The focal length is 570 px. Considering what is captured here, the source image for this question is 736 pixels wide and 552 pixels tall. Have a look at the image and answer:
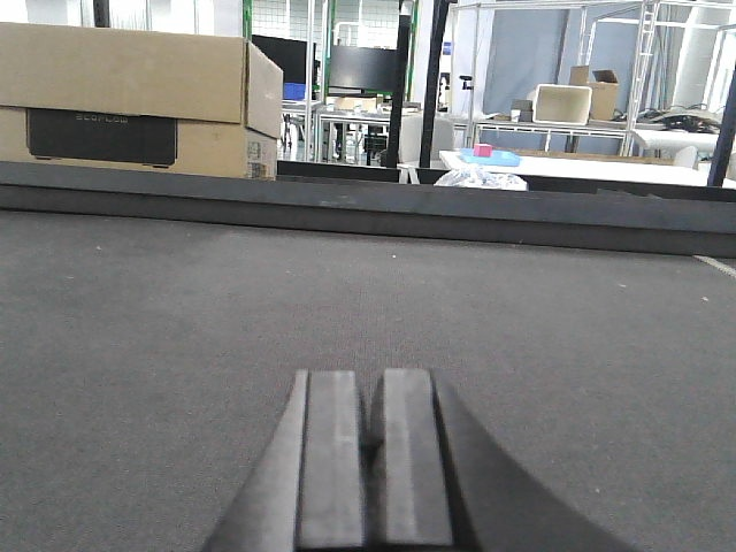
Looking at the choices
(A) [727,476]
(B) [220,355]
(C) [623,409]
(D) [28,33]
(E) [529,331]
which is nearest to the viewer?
(A) [727,476]

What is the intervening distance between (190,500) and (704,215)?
84.6cm

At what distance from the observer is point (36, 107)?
901mm

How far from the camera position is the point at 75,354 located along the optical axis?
1.598ft

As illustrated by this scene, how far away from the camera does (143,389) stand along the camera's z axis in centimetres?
44.3

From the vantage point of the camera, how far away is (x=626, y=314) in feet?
2.129

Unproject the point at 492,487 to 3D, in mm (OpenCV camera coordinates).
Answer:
(18, 32, 80)

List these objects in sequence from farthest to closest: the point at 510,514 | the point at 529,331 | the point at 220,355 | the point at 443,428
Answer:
the point at 529,331, the point at 220,355, the point at 443,428, the point at 510,514

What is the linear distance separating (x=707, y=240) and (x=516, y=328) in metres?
0.506

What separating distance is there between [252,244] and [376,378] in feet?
1.327

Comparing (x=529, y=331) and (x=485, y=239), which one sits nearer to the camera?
(x=529, y=331)

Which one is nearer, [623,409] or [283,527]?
[283,527]

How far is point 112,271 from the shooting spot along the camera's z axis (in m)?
0.684

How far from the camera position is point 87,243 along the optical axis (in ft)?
2.574

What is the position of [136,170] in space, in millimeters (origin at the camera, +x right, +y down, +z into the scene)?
(-363, -138, 898)

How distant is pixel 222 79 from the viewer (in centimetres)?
88.4

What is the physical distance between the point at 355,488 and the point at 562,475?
340 millimetres

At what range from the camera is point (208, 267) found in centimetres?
71.8

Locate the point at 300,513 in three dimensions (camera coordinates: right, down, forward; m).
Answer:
(-0.009, 0.035, 0.078)

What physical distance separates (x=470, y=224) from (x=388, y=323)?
36.3 cm

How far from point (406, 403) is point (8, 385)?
0.442m

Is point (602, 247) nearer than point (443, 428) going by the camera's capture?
No

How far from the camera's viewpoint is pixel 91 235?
0.821m
